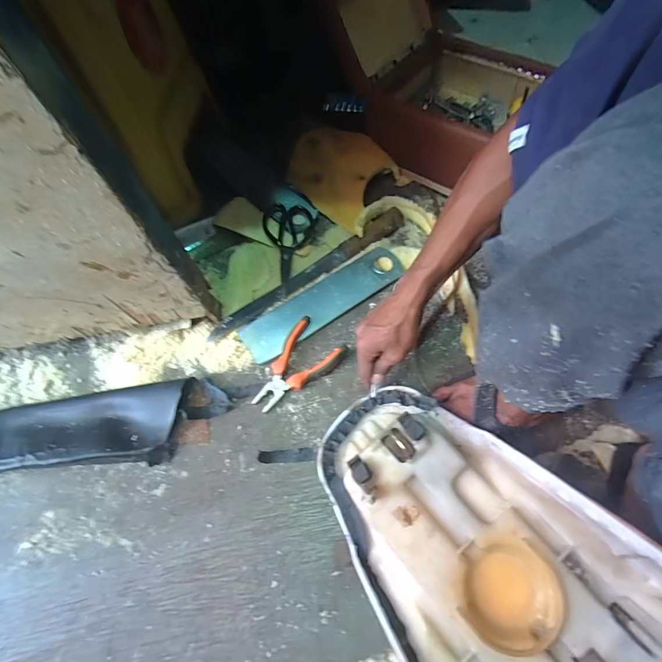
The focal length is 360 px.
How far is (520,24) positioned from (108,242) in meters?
1.354

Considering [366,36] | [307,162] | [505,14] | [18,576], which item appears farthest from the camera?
[505,14]

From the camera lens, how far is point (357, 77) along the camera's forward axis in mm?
749

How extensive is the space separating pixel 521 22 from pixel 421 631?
4.941 feet

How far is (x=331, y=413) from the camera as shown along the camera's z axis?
52.7 centimetres

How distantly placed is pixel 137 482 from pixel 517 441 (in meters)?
0.535

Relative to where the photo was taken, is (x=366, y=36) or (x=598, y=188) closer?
(x=598, y=188)

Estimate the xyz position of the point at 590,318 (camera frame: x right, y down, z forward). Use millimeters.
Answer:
(123, -6, 169)

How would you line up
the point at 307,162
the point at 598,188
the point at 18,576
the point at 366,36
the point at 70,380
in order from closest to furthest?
the point at 598,188 → the point at 18,576 → the point at 70,380 → the point at 307,162 → the point at 366,36

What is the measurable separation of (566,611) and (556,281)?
1.249 feet

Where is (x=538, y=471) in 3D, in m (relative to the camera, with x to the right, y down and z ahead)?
(0.236, 0.160, 0.404)

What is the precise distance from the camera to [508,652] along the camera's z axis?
13.73 inches

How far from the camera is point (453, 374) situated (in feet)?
1.797

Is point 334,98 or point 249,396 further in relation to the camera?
point 334,98

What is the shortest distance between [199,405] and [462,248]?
0.428 meters

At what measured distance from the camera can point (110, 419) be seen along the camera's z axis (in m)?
0.500

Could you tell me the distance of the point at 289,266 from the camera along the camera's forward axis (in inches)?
24.83

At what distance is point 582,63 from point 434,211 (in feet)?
1.493

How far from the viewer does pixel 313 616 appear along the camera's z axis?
16.15 inches

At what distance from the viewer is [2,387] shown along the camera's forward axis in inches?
21.87

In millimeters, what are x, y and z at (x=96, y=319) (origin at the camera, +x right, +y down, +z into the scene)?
(-337, -17, 512)

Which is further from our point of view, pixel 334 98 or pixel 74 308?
pixel 334 98

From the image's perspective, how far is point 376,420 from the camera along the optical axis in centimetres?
49.7
